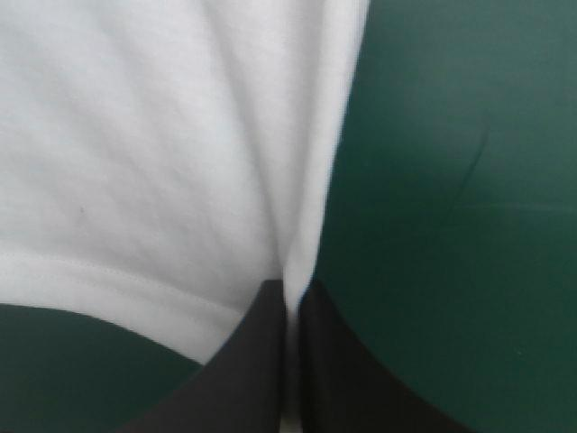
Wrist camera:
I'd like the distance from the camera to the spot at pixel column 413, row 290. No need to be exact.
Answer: I'd estimate 140 mm.
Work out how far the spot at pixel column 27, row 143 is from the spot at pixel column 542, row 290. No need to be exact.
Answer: About 163 mm.
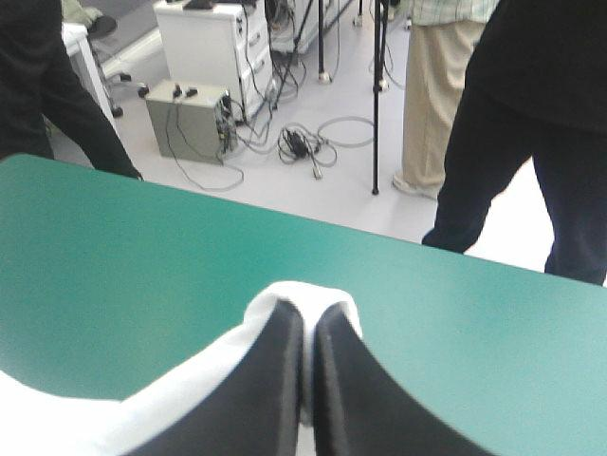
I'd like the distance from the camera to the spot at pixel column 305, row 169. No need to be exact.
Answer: I'd estimate 2224 mm.
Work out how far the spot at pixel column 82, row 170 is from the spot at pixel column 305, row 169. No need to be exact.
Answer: About 1402 mm.
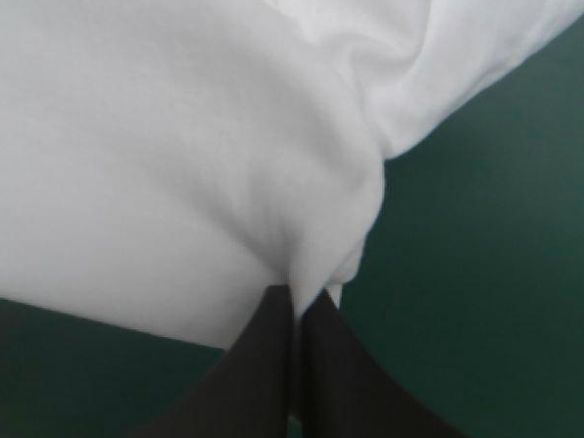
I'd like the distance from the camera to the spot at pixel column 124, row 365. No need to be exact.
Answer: I'd estimate 201 mm.
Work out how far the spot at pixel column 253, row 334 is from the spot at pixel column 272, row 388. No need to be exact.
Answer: About 16 mm.
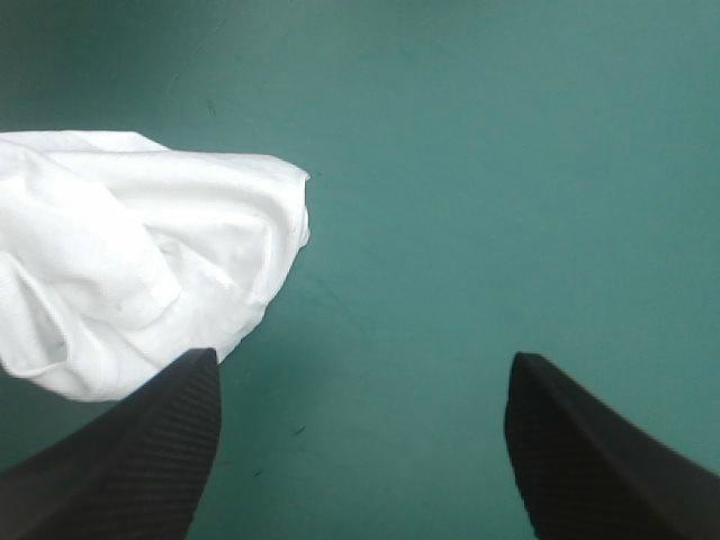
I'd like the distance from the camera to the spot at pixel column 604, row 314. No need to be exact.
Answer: I'd estimate 367 mm.
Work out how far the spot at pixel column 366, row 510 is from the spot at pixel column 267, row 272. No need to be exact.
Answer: About 150 mm.
